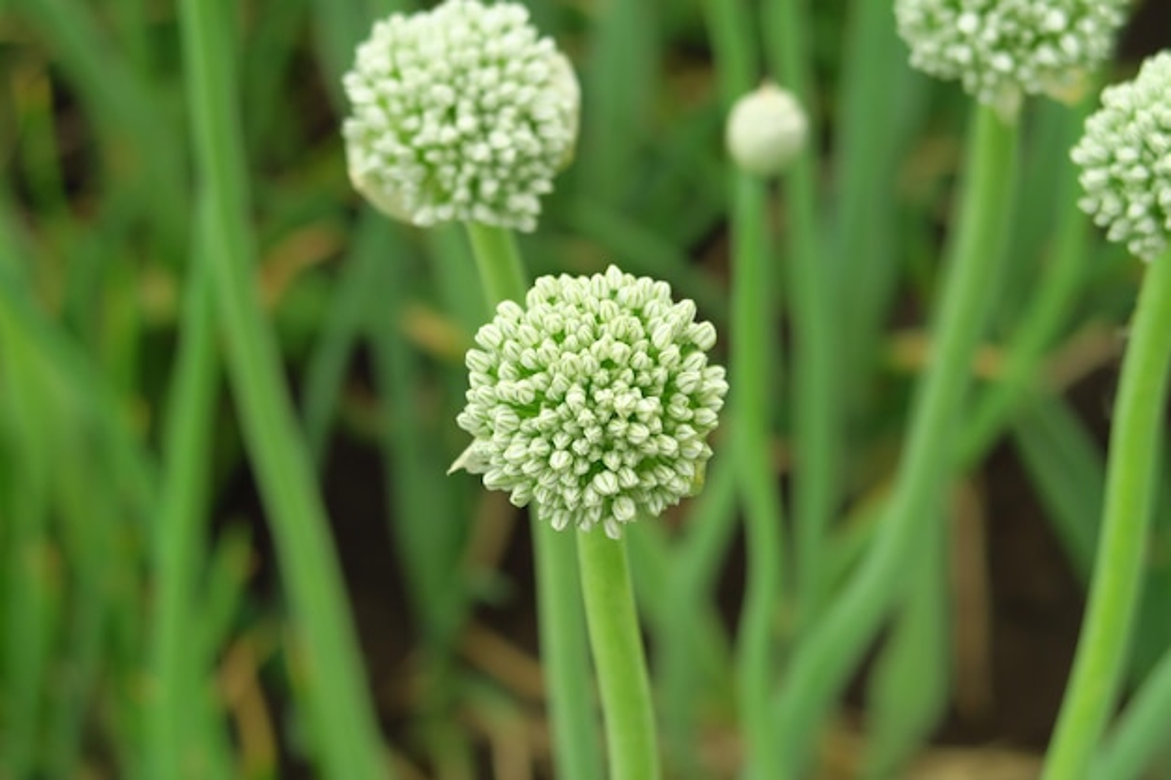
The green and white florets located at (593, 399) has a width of 5.8 cm.
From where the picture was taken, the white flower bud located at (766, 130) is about 72.4 cm away.
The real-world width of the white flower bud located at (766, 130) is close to 2.3 cm.
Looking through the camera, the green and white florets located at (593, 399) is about 53.3 cm away.
